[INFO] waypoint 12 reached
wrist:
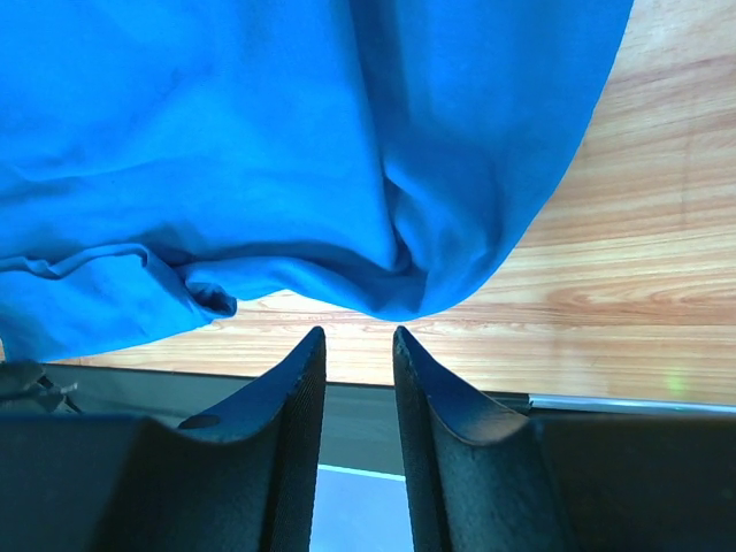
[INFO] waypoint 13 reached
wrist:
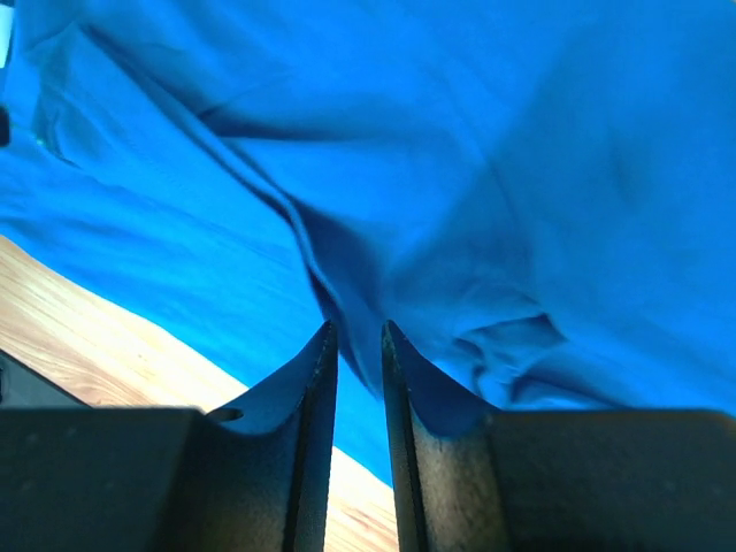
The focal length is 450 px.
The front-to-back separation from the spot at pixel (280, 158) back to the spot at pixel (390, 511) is 0.10 m.
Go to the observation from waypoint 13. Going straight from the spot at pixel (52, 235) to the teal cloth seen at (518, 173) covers 0.21 m.
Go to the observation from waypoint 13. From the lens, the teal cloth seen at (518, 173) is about 0.13 m away.
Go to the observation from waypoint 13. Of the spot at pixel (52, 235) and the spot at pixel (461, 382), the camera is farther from the spot at pixel (52, 235).
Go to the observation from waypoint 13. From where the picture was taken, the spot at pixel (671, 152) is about 0.12 m away.
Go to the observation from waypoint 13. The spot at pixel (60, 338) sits 0.27 m from the camera.
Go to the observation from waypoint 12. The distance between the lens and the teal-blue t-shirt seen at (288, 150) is 0.16 m.
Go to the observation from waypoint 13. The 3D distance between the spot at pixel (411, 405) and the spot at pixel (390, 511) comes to 0.19 m.
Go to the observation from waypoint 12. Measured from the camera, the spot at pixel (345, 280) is 0.20 m away.
